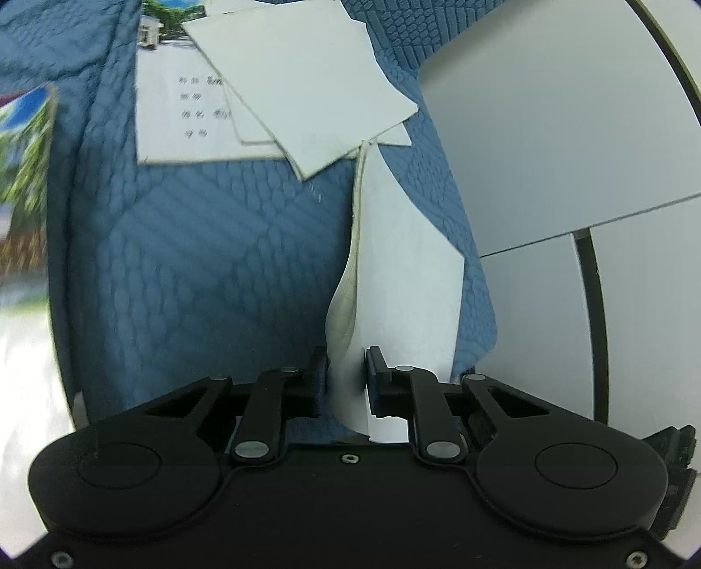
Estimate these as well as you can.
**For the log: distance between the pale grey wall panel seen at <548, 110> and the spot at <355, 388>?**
About 0.413 metres.

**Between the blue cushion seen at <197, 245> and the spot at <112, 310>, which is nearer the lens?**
The spot at <112, 310>.

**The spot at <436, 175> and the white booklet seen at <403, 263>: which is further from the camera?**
The spot at <436, 175>.

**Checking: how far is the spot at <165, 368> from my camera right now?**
About 0.141 metres.

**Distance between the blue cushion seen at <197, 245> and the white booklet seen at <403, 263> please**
About 0.149 metres.

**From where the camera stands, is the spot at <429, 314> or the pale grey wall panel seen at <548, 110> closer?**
The spot at <429, 314>.

